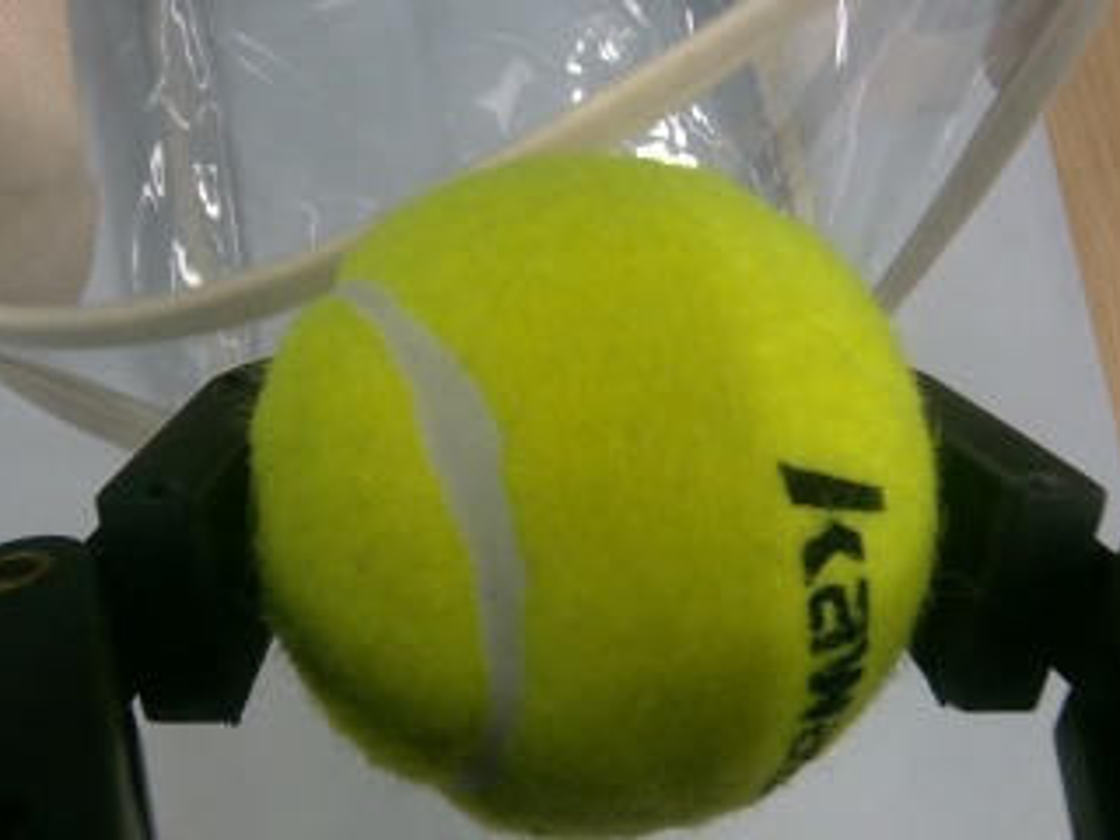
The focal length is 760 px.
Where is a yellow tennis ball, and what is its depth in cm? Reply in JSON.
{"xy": [596, 449], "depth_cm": 6.1}
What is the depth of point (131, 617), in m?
0.07
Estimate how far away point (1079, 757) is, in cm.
7.1
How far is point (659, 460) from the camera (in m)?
0.06
